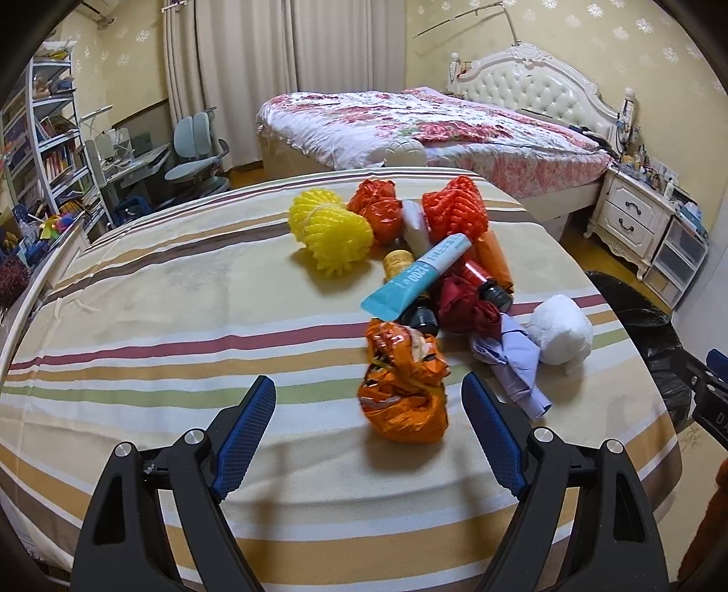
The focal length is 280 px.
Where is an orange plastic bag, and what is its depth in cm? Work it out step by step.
Pixel: (400, 393)
Edge pixels: (364, 377), (444, 388)
Apparent size = sqrt((444 - 364)^2 + (388 - 377)^2) = 81 px
Actual size: about 3.5 cm
Distance from the camera = focal length * actual size / apparent size = 280 * 3.5 / 81 = 12.1 cm
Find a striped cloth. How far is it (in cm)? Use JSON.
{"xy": [158, 329], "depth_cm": 17.9}
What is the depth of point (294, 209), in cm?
21.7
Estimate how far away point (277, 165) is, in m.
1.600
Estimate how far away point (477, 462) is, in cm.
11.5
